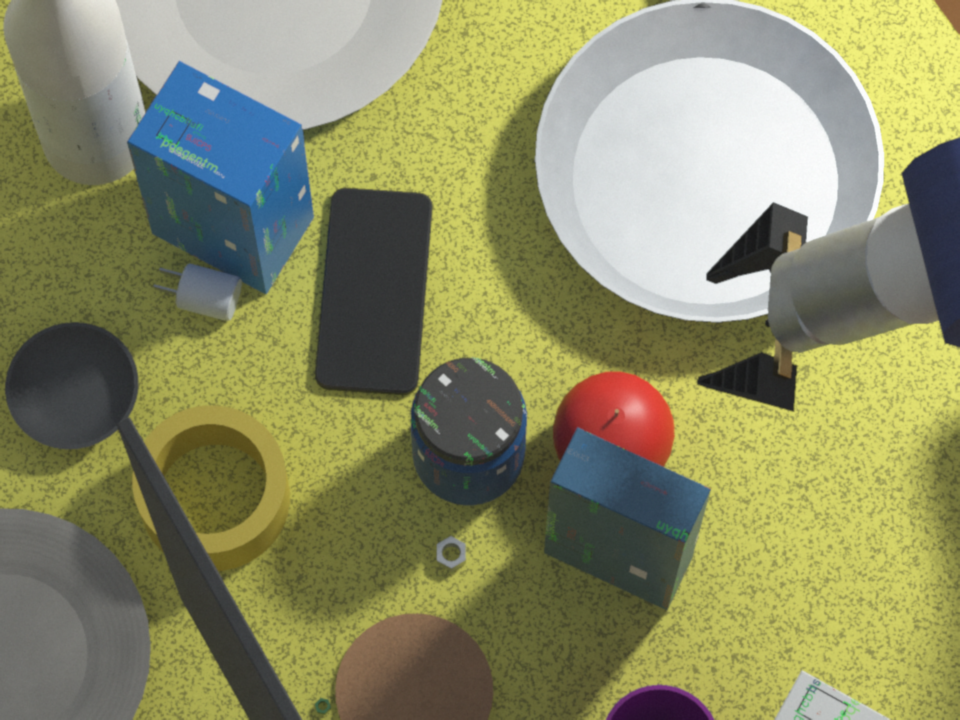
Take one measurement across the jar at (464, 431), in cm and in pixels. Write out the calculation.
True size ≈ 7.5 cm
Endpoints: (411, 431), (525, 431)
Apparent size = 525 - 411 = 114 px
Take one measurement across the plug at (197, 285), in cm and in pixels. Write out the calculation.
True size ≈ 3.0 cm
Endpoints: (191, 310), (202, 267)
Apparent size = √((202 - 191)² + (310 - 267)²) = 44 px
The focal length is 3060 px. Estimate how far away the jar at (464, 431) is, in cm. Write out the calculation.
Distance = focal length × true size / apparent size = 3060 × 7.5 / 114 = 201.3 cm
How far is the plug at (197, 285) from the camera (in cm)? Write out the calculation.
Distance = focal length × true size / apparent size = 3060 × 3.0 / 44 = 208.6 cm
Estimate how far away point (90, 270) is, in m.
2.127
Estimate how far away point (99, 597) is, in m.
2.043
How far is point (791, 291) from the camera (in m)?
1.780
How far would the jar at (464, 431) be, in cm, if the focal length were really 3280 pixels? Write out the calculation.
Distance = focal length × true size / apparent size = 3280 × 7.5 / 114 = 215.8 cm
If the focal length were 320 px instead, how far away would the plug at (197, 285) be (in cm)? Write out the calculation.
Distance = focal length × true size / apparent size = 320 × 3.0 / 44 = 21.8 cm
